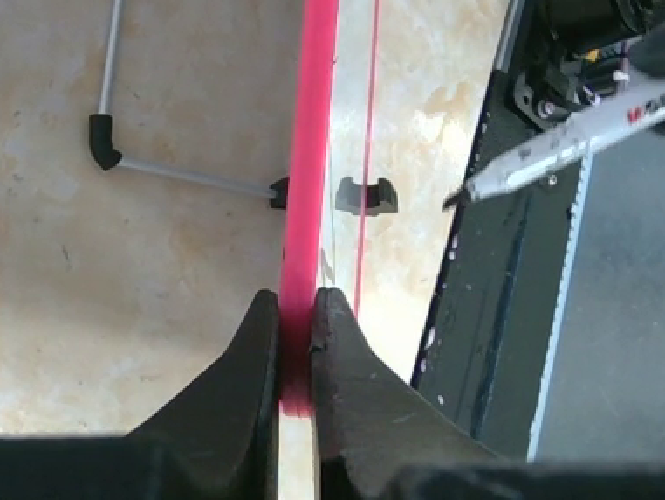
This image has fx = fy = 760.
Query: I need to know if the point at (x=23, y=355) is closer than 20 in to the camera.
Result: Yes.
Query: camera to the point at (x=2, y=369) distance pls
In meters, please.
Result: Its depth is about 0.312 m.
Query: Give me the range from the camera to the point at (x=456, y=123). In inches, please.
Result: It's about 20.5 in away.
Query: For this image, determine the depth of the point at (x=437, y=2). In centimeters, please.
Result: The point at (x=437, y=2) sits about 51.7 cm away.
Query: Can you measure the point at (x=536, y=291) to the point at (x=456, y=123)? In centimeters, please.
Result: It comes to 13.9 cm.
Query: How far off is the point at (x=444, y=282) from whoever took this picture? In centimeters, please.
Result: 50.0 cm from the camera.
